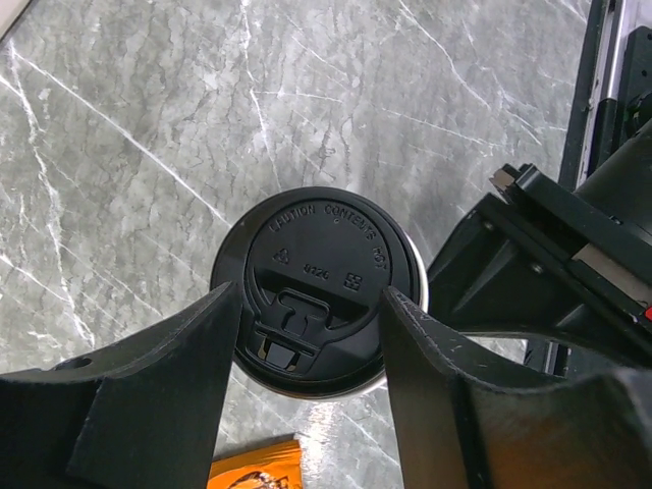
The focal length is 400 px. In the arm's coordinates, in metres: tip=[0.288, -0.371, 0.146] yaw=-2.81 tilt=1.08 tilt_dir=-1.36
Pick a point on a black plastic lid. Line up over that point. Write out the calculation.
Black plastic lid: pixel (313, 255)
Going straight down, the gripper lands at: (305, 295)
Gap right in the picture ≈ 0.003 m
Gap up in the picture ≈ 0.017 m
Picture right, in the arm's axes = (cos(yaw), sin(yaw)) = (cos(-2.81), sin(-2.81)) = (-0.946, -0.326)
Picture up, in the arm's axes = (-sin(yaw), cos(yaw)) = (0.326, -0.946)
Move = gap right × picture right + gap up × picture up = 0.003 × (-0.946, -0.326) + 0.017 × (0.326, -0.946) = (0.003, -0.017) m
New position = tip + move = (0.288, -0.371) + (0.003, -0.017) = (0.291, -0.388) m
Distance to move = √(0.003² + (-0.017)²) = 0.017 m
Lined up to begin with (within 0.02 m)? 0.017 < 0.02, so yes
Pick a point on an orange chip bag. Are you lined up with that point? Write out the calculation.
Orange chip bag: pixel (272, 468)
Going straight down, the gripper lands at: (305, 295)
Gap right in the picture ≈ -0.001 m
Gap up in the picture ≈ -0.099 m
Picture right, in the arm's axes = (cos(yaw), sin(yaw)) = (cos(-2.81), sin(-2.81)) = (-0.946, -0.326)
Picture up, in the arm's axes = (-sin(yaw), cos(yaw)) = (0.326, -0.946)
Move = gap right × picture right + gap up × picture up = -0.001 × (-0.946, -0.326) + (-0.099) × (0.326, -0.946) = (-0.031, 0.094) m
New position = tip + move = (0.288, -0.371) + (-0.031, 0.094) = (0.257, -0.277) m
Distance to move = √((-0.031)² + 0.094²) = 0.099 m
Lined up (within 0.02 m)? 0.099 ≥ 0.02, so no
